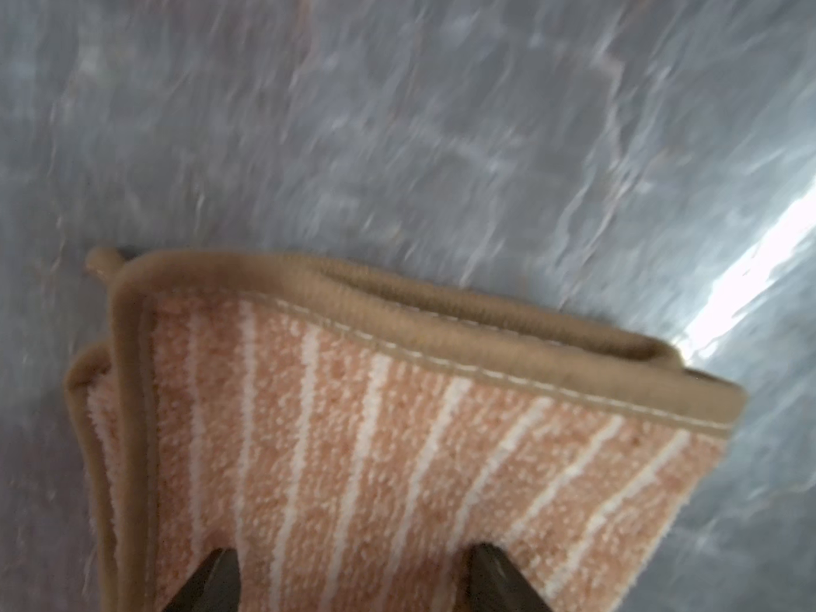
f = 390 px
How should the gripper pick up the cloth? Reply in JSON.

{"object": "folded cloth", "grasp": "pinch all the folded layers together", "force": "gentle but firm", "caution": "lift slowly so it doesn't unfold"}

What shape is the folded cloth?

Roughly rectangular

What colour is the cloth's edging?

The edging is brown.

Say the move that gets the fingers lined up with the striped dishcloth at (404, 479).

right: 0.011 meters / up: 0.020 meters

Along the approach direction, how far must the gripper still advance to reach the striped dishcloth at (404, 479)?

0.006 meters

